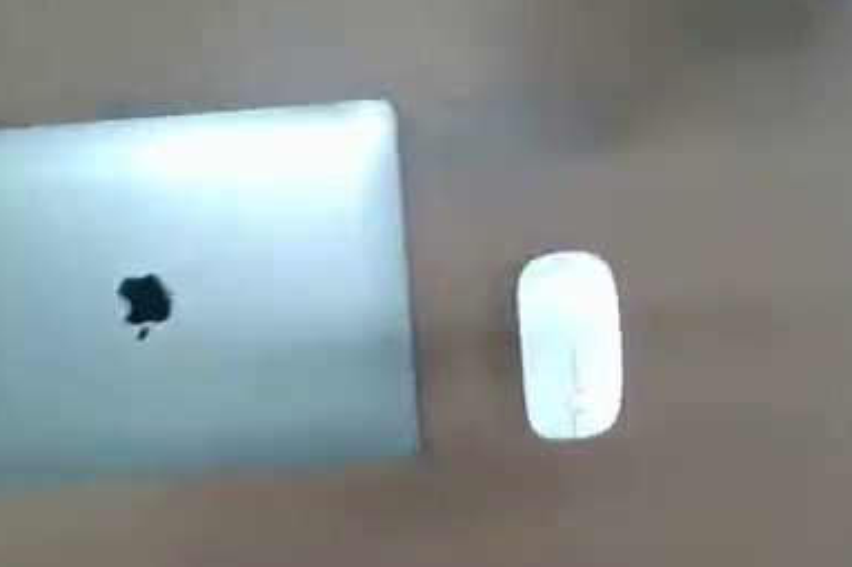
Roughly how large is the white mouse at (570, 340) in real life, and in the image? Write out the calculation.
Real span ≈ 11.3 cm
Edge pixels: (562, 251), (579, 440)
Span in the image = √((579 − 562)² + (440 − 251)²) = 190 px
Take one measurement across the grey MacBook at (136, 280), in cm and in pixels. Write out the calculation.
Real span ≈ 21.0 cm
Edge pixels: (124, 120), (152, 477)
Span in the image = √((152 − 124)² + (477 − 120)²) = 358 px
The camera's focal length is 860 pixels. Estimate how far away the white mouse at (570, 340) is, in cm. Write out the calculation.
Distance from the camera = focal length × real span ÷ span in the image = 860 × 11.3 ÷ 190 = 51.1 cm
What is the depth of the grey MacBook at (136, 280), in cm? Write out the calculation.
Distance from the camera = focal length × real span ÷ span in the image = 860 × 21.0 ÷ 358 = 50.4 cm
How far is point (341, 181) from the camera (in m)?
0.490
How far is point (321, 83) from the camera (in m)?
0.486
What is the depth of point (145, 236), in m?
0.493
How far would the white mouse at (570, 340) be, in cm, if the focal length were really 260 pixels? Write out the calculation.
Distance from the camera = focal length × real span ÷ span in the image = 260 × 11.3 ÷ 190 = 15.5 cm
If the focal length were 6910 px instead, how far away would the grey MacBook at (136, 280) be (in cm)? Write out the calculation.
Distance from the camera = focal length × real span ÷ span in the image = 6910 × 21.0 ÷ 358 = 405.3 cm
